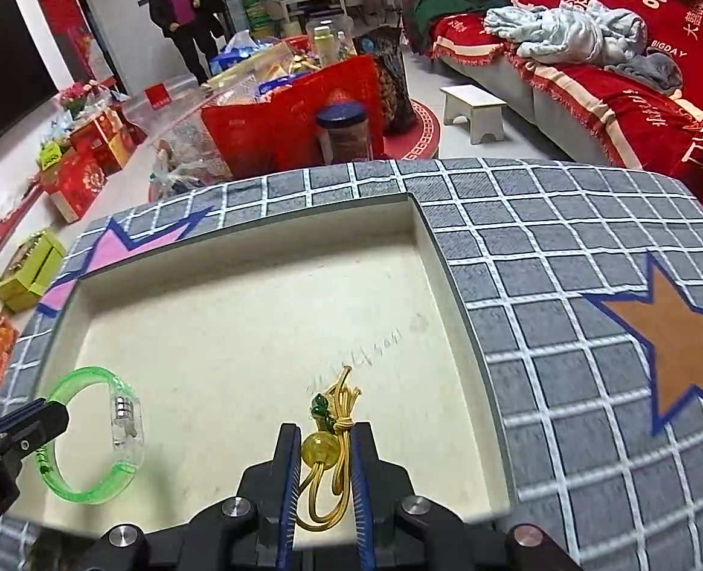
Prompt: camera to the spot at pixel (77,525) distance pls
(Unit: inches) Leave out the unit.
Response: 5.8

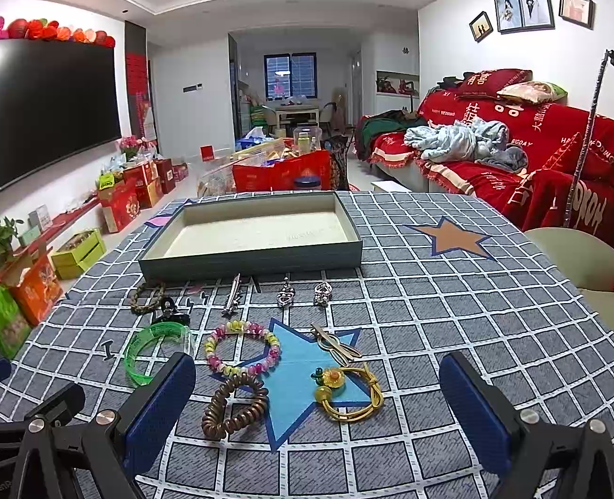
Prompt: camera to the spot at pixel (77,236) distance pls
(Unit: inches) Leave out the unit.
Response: 61.8

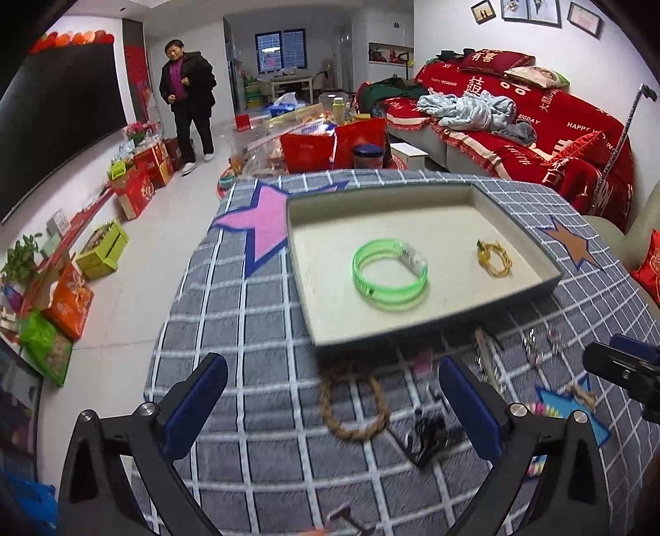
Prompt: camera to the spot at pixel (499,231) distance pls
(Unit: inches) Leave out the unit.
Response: 11.8

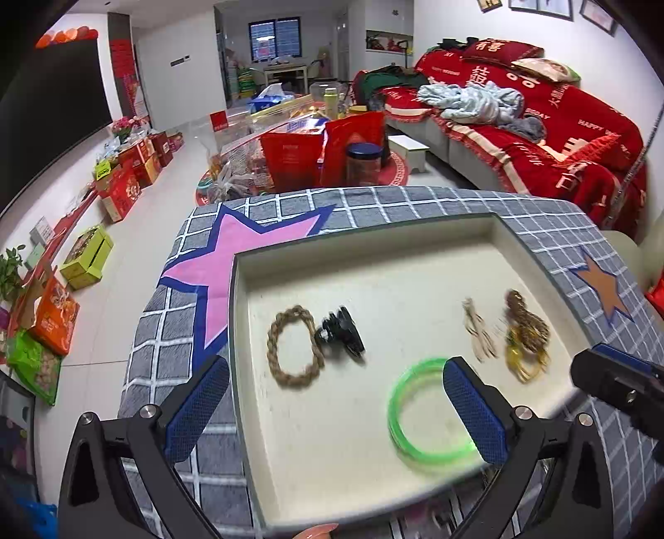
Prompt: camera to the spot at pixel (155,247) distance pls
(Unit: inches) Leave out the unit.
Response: 45.9

